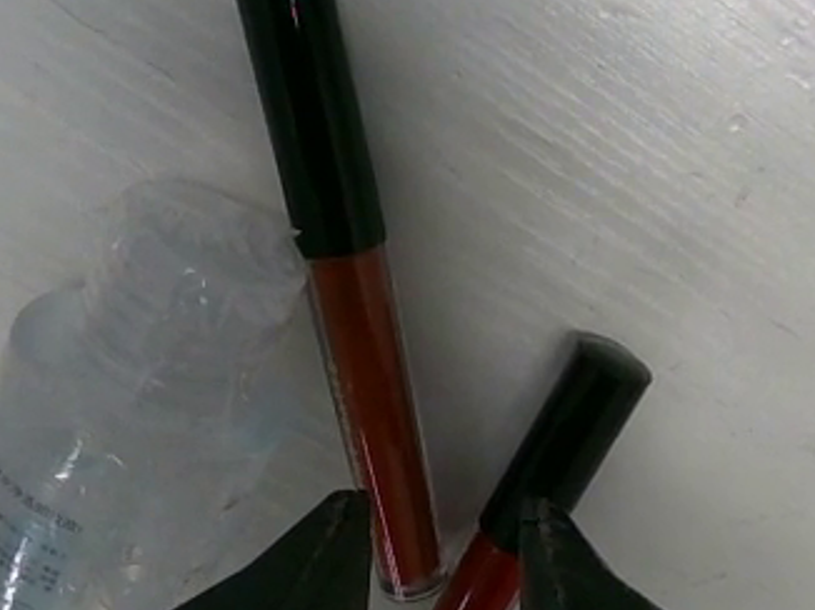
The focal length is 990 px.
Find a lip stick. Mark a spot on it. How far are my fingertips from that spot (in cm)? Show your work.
Where the fingertips would meet: pixel (440, 517), depth ≈ 14.9 cm
Lip stick: pixel (286, 8), depth ≈ 12.8 cm
Forward = object depth − fingertip depth = 12.8 − 14.9 = -2.1 cm
Right of the fingertips ≈ -1.9 cm
Down from the fingertips ≈ -6.9 cm
Total distance = √(forward² + right² + down²) = √((-2.1)² + (-1.9)² + (-6.9)²) = 7.5 cm
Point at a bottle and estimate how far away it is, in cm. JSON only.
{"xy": [126, 433], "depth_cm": 13.1}
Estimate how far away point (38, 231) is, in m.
0.154
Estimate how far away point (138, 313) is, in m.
0.127
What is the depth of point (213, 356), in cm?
13.1
